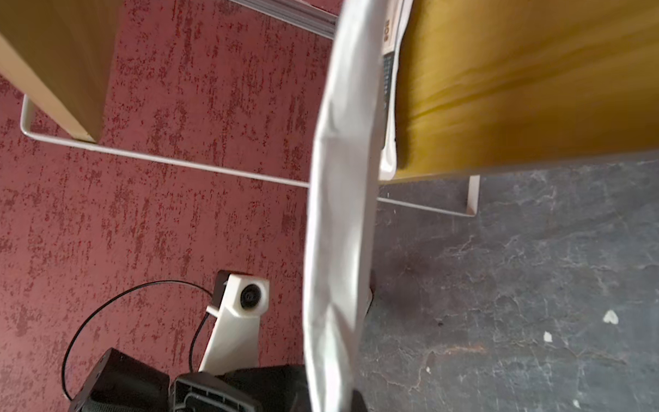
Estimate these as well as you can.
<question>So is the spot at pixel (42, 71) further from the camera than 22 cm, would you say? Write 1 for yes and 0 for no.</question>
<answer>0</answer>
<question>So is the spot at pixel (110, 326) further from the camera than 80 cm, would you say? Write 1 for yes and 0 for no.</question>
<answer>0</answer>
<question>So is the spot at pixel (44, 37) further from the camera than 5 cm, would you say? Write 1 for yes and 0 for no.</question>
<answer>1</answer>
<question>So is the spot at pixel (496, 107) further from the camera than 30 cm, would you say? Write 1 for yes and 0 for no.</question>
<answer>0</answer>
<question>So is the spot at pixel (537, 271) further from the camera than 65 cm, would you say? Write 1 for yes and 0 for no.</question>
<answer>0</answer>
<question>So is the spot at pixel (528, 20) further from the camera than 6.4 cm, would you say? Write 1 for yes and 0 for no.</question>
<answer>1</answer>
